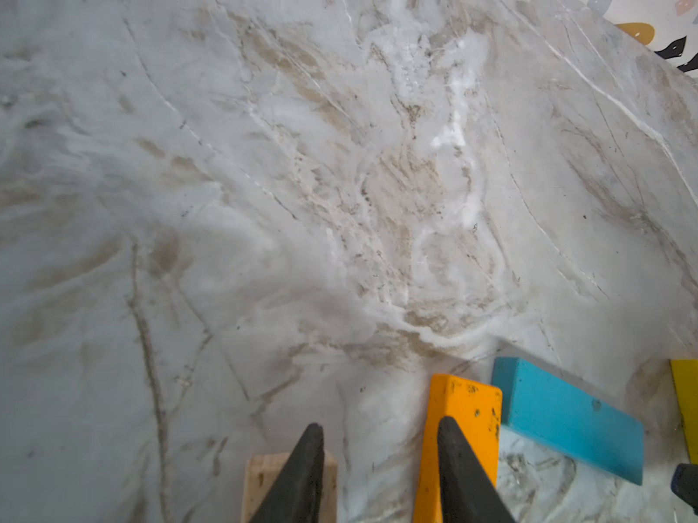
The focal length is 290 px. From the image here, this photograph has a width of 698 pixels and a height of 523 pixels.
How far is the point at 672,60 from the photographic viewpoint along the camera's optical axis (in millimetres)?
338

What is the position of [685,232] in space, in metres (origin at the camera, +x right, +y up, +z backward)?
(0.285, 0.023, -0.229)

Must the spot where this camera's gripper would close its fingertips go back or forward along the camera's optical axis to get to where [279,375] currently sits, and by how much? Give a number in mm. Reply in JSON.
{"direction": "forward", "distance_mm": 20}

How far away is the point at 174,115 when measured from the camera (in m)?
0.13

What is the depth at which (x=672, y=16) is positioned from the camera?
0.990 feet

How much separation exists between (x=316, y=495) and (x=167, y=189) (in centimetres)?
11.2

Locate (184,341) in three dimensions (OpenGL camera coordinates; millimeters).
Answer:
(-57, -27, -107)

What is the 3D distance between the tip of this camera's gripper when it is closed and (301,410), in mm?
31

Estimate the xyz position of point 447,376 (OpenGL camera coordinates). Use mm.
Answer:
(41, -45, -118)

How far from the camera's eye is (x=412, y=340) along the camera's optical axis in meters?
0.13

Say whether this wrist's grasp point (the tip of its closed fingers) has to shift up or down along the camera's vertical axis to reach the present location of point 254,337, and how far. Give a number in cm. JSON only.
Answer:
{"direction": "up", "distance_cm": 2.6}

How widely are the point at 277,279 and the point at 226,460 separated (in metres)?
0.06

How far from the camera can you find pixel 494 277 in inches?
6.12

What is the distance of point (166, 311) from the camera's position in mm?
108

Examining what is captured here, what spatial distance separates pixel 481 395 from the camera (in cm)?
11.9

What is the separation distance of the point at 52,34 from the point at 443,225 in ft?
0.57

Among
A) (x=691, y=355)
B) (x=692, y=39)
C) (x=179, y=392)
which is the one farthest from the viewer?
(x=692, y=39)

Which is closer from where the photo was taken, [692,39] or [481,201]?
[481,201]

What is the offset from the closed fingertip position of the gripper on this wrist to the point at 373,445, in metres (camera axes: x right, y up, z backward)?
(0.003, -0.016, -0.022)

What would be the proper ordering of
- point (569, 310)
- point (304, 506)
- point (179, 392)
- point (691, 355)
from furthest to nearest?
1. point (691, 355)
2. point (569, 310)
3. point (179, 392)
4. point (304, 506)

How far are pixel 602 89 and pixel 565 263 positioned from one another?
0.17 meters

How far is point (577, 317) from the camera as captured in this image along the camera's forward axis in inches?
6.57

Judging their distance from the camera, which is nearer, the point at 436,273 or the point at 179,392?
the point at 179,392

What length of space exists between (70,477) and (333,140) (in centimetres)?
14.7

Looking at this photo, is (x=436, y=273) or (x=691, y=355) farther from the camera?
(x=691, y=355)

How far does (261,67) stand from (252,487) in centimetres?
16.1

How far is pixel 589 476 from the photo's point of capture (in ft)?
0.46
